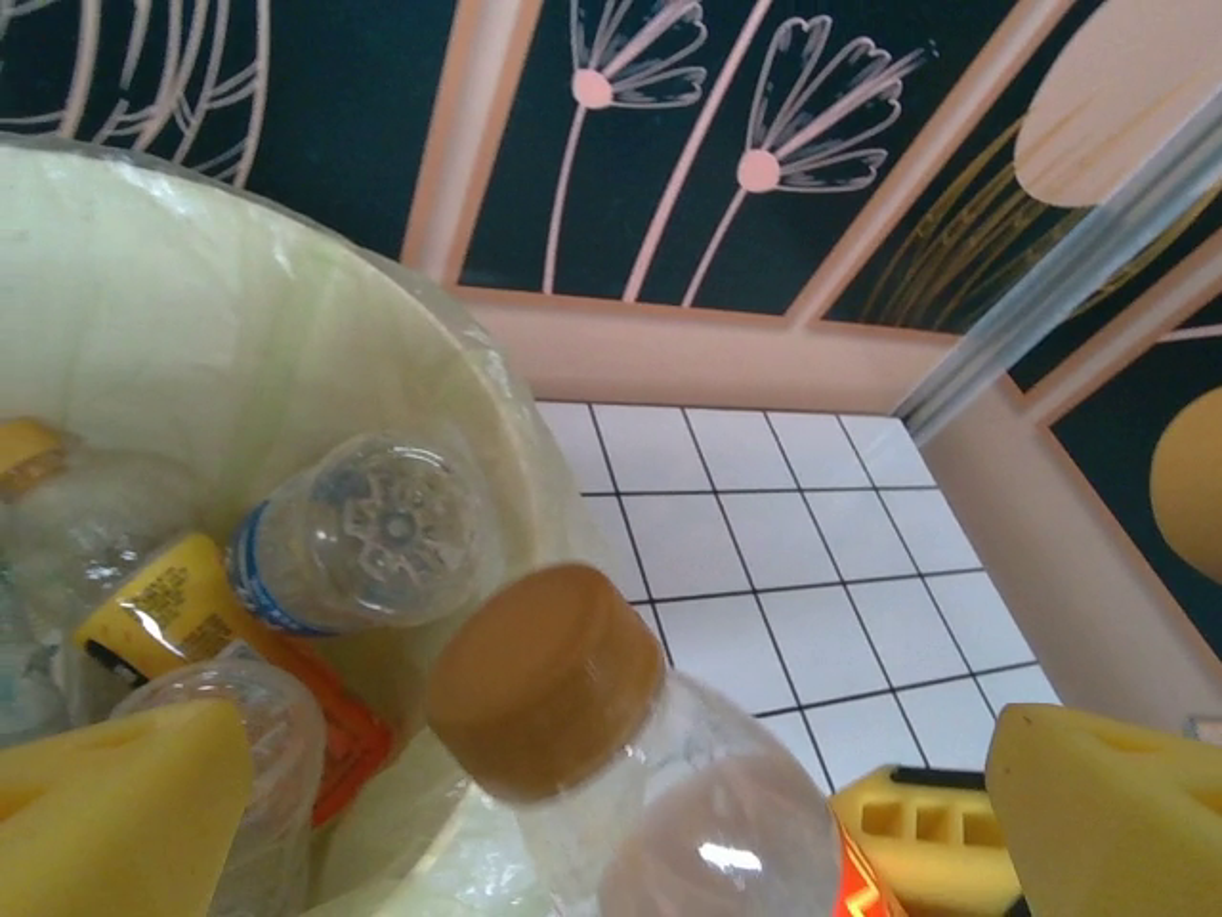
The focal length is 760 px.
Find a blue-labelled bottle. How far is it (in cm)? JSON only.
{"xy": [354, 535], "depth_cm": 23.9}
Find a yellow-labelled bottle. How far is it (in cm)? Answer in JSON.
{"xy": [163, 612], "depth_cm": 29.4}
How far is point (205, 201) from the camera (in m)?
0.26
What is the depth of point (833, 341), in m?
0.75
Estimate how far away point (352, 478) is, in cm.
24.4
